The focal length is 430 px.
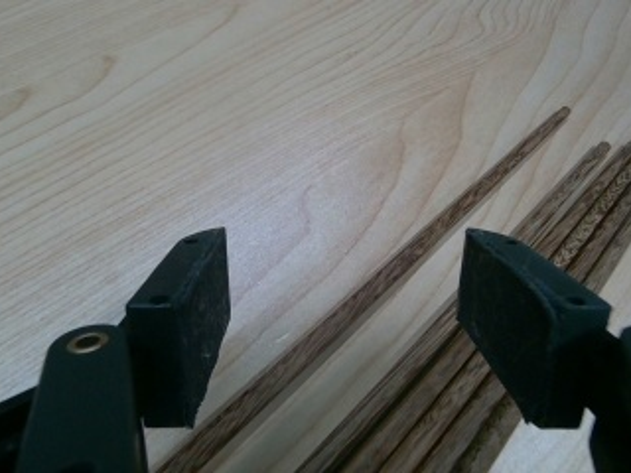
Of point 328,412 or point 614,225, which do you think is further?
point 614,225

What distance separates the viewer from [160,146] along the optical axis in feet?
0.482

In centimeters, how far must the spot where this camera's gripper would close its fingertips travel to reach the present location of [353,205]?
3.9

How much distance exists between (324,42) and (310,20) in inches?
0.61

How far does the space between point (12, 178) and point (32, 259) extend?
3.1 cm

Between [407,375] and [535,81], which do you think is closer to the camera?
[407,375]

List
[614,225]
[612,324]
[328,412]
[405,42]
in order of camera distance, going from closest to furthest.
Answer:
[328,412], [612,324], [614,225], [405,42]

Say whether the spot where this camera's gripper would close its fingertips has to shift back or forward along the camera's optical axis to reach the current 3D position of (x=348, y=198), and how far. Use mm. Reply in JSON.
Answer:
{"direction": "forward", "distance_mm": 37}

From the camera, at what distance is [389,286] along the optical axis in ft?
0.441

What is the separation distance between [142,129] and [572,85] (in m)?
0.193

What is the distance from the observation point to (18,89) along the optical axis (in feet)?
0.489

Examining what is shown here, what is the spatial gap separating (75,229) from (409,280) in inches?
4.08

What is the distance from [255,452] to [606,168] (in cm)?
17.0

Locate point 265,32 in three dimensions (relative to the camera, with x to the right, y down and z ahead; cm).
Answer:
(-2.2, -9.0, 18.7)

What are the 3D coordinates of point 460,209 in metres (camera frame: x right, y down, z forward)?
(0.051, -0.009, 0.151)

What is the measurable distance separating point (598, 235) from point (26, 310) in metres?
0.184

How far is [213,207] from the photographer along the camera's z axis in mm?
138

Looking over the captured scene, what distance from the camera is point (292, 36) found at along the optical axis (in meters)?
0.189

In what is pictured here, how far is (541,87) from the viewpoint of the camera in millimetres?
200

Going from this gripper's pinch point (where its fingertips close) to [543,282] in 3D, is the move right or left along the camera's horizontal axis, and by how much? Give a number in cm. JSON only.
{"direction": "right", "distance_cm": 3.2}

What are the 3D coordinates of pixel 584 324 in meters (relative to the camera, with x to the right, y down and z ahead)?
(0.041, 0.013, 0.066)

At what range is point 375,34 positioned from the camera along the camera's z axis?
0.654 feet

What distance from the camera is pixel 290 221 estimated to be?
14.1cm

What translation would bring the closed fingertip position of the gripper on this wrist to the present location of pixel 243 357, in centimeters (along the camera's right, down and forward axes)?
(-2.6, 3.1, 0.4)

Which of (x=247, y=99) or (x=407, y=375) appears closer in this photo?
(x=407, y=375)

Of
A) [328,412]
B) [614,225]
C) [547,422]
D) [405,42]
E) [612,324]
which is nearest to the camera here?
[547,422]

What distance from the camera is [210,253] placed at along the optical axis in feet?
0.281
